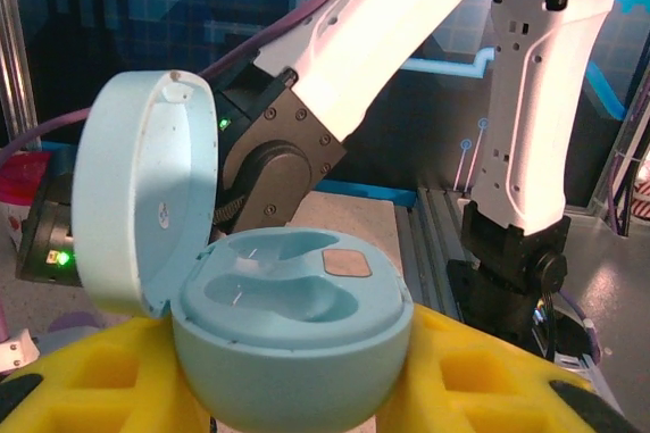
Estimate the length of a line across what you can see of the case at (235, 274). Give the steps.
Physical size ≈ 6.4 cm
Edges: (84, 129), (376, 409)
Size in the image = √((376 - 84)² + (409 - 129)²) = 405 px
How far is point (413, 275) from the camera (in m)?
0.550
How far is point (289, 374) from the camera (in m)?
0.062
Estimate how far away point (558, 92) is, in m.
0.323
